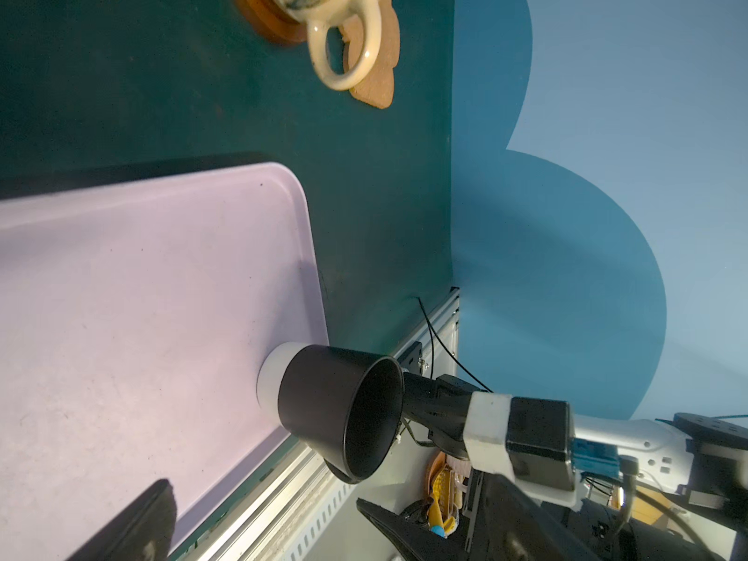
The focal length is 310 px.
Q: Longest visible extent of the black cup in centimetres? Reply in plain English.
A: In the real world, the longest dimension of the black cup is about 12.2 cm.
